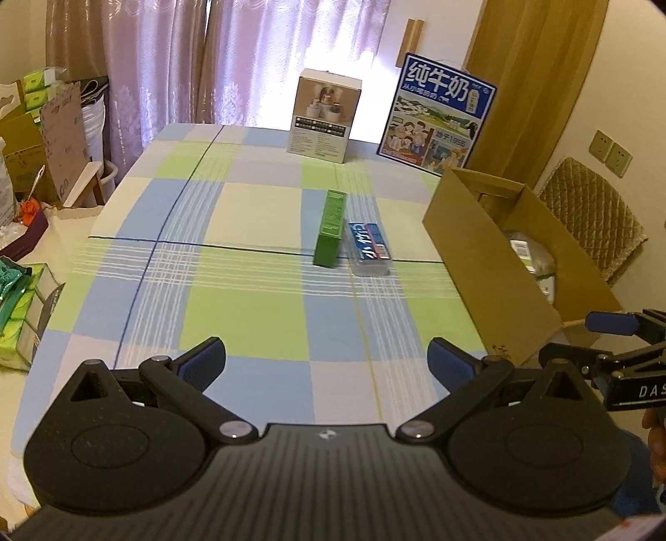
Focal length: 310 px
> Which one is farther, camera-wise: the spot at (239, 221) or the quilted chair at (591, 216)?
quilted chair at (591, 216)
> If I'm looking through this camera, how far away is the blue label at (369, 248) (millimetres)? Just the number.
447
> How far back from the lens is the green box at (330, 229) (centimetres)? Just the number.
42
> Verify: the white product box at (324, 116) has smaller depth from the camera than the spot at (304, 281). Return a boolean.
false
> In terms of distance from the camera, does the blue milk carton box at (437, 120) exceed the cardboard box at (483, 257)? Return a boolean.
true
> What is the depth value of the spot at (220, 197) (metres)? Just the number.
0.51
